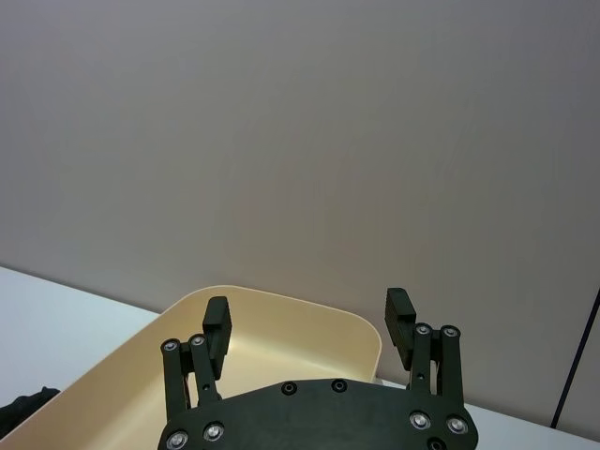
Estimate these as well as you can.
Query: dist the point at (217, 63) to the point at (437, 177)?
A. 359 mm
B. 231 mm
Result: B
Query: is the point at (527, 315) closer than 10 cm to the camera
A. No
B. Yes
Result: A
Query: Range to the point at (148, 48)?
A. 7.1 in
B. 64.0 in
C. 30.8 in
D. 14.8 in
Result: D
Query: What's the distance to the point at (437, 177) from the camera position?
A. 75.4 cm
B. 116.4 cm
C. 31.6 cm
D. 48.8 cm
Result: C
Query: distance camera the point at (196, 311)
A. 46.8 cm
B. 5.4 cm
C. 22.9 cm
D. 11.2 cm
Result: A
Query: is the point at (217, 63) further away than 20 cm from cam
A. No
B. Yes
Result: B
